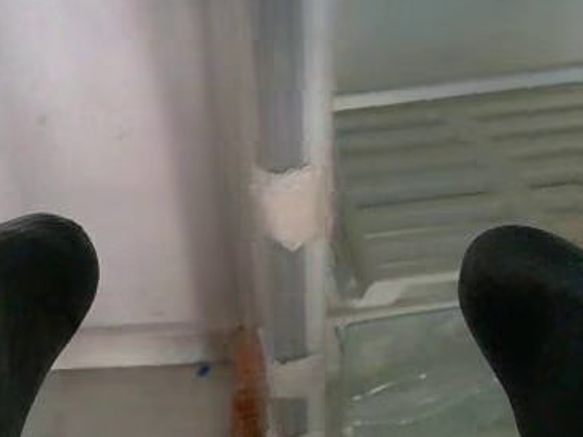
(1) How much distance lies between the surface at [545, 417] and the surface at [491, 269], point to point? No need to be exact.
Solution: The segment joining the surface at [545, 417] and the surface at [491, 269] has a length of 0.02 metres.
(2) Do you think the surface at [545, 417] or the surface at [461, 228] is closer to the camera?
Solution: From the camera's viewpoint, the closer of the surface at [545, 417] and the surface at [461, 228] is the surface at [545, 417].
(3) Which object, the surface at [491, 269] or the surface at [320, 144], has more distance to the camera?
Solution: Checking the surface at [491, 269] against the surface at [320, 144], the farther from the camera turns out to be the surface at [320, 144].
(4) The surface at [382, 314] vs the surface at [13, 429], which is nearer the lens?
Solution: Out of the surface at [382, 314] and the surface at [13, 429], closest to the camera is the surface at [13, 429].
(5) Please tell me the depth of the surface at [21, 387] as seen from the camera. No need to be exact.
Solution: The range from the camera to the surface at [21, 387] is 0.08 metres.
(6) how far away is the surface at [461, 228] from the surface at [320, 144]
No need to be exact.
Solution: A string stretched from the surface at [320, 144] to the surface at [461, 228] would measure 0.26 metres.
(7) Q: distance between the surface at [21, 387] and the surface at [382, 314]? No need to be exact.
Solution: distance from the surface at [21, 387] to the surface at [382, 314] is roughly 0.40 metres
